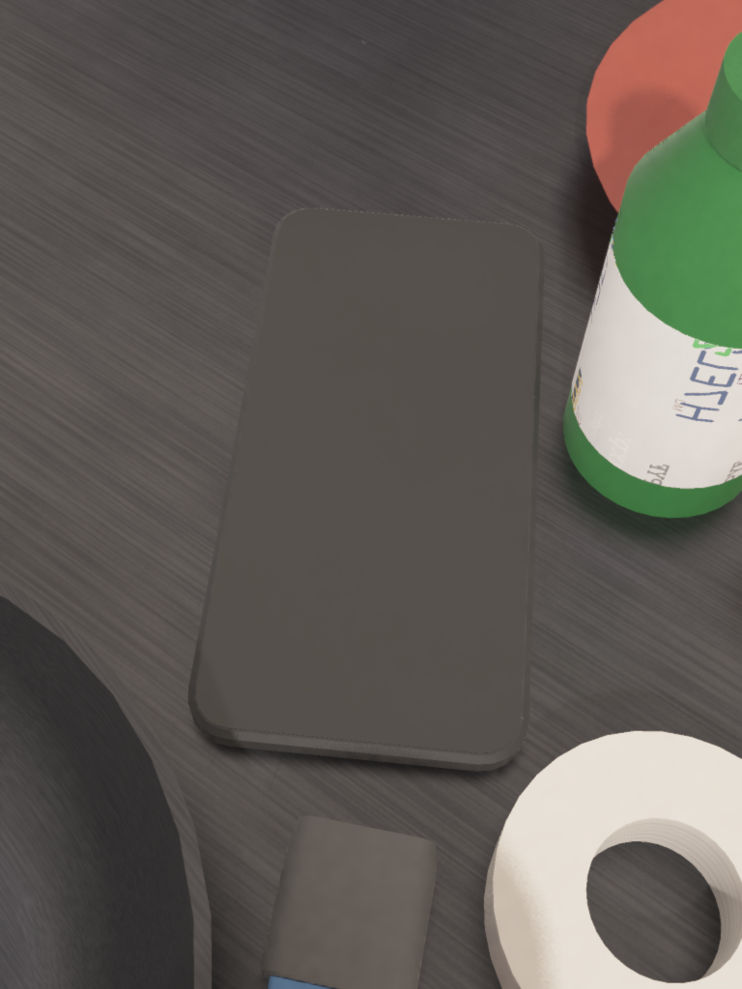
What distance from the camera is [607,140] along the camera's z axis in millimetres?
346

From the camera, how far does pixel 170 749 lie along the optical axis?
27.1 centimetres

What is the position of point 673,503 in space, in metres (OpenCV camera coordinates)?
(0.076, 0.002, 0.298)

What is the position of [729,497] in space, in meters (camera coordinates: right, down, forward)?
(0.092, 0.001, 0.304)

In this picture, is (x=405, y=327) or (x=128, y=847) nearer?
(x=128, y=847)

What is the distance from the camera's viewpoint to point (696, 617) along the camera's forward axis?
0.290m

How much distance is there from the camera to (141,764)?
225 mm

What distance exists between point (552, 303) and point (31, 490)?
0.152 metres

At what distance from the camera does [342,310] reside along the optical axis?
326mm

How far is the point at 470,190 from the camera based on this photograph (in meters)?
0.360

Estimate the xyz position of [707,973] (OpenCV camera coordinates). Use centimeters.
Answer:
(7.0, 9.9, 24.7)

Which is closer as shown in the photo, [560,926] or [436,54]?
[560,926]

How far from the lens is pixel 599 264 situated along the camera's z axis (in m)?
0.346

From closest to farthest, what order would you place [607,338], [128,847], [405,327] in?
[128,847] → [607,338] → [405,327]

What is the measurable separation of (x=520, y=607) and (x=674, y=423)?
56 millimetres

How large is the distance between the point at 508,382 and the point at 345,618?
0.080 metres

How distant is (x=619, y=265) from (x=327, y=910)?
0.148 m

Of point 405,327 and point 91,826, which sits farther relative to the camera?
point 405,327

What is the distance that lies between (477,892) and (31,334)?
0.625 feet

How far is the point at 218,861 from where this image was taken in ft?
0.850

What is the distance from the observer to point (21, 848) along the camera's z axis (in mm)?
250

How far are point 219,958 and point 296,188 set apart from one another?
220 mm

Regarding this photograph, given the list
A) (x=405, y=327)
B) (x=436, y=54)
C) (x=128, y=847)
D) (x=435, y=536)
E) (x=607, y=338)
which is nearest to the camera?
(x=128, y=847)
